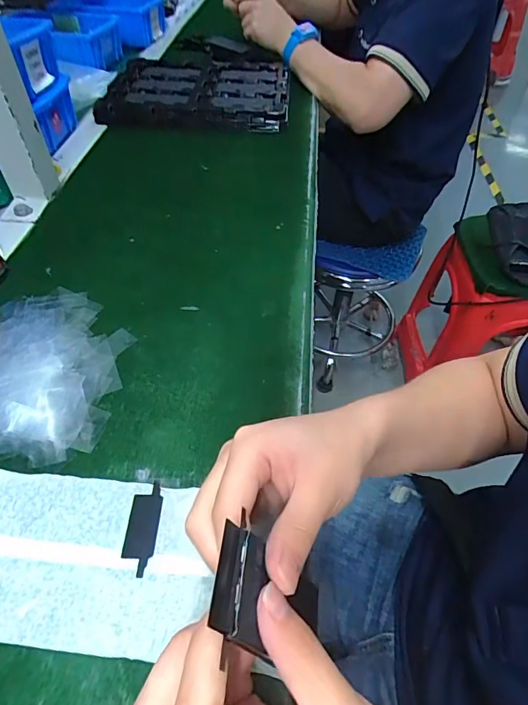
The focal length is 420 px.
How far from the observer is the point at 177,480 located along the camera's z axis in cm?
28.0

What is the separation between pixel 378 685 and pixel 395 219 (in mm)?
783

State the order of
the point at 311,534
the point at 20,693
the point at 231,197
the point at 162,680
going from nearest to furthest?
the point at 162,680, the point at 311,534, the point at 20,693, the point at 231,197

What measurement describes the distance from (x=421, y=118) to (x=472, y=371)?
545mm

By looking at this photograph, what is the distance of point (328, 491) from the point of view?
20.6 centimetres

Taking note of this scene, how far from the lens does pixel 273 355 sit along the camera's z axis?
0.348 metres

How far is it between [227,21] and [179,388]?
0.740 m

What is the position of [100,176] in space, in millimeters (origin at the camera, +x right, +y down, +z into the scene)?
(-195, -209, 506)

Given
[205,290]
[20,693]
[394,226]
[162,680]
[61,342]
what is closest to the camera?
[162,680]

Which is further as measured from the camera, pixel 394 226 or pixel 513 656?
pixel 394 226

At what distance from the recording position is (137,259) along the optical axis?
41.0cm

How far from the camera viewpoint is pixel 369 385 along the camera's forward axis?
1.241m

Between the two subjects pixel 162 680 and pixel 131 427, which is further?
pixel 131 427

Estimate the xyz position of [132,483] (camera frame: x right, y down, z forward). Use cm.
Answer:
(-8.6, 8.5, 27.8)

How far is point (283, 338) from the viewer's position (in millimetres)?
360

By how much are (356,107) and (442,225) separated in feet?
1.450

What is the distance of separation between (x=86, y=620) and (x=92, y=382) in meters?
0.160

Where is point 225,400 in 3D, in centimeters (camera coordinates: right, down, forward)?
(-2.9, 3.6, 31.9)

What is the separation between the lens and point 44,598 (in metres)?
0.236

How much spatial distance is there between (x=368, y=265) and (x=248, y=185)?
1.578ft

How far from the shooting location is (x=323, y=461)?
0.698ft

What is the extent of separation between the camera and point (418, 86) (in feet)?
2.124

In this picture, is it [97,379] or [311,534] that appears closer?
[311,534]
